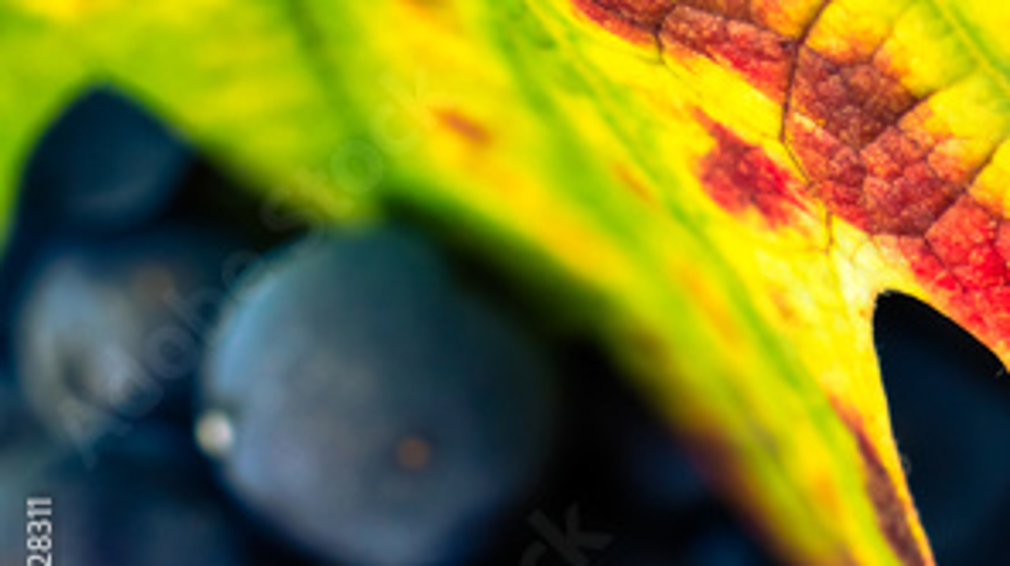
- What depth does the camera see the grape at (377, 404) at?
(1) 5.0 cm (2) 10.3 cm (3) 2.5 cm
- 2
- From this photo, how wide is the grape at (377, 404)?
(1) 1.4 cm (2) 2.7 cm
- 1
